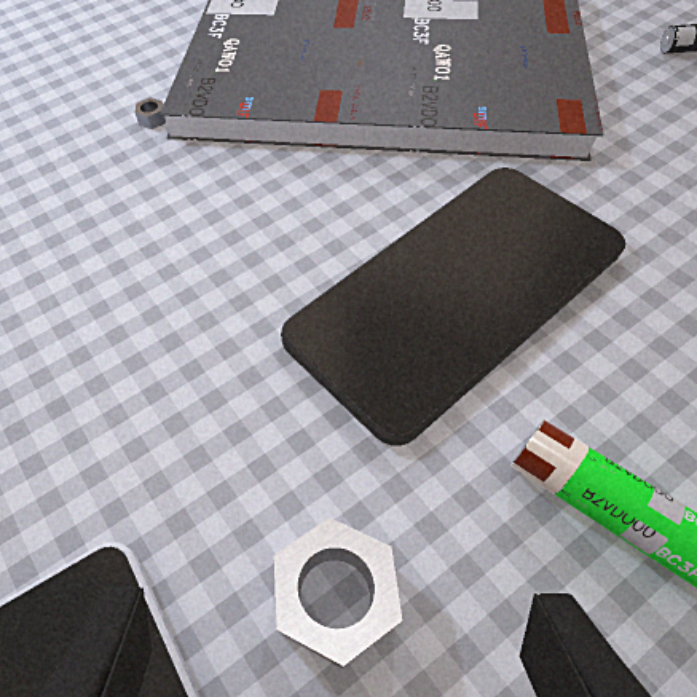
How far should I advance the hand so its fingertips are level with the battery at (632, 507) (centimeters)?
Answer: 4.6 cm
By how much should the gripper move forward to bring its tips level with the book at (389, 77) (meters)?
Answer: 0.249 m
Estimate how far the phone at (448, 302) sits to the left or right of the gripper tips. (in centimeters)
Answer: 5.6 cm to the right
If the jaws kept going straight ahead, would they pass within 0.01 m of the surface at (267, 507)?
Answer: no
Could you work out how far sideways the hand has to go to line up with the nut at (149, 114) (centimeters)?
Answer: 9.9 cm to the left
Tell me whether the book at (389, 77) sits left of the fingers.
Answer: no
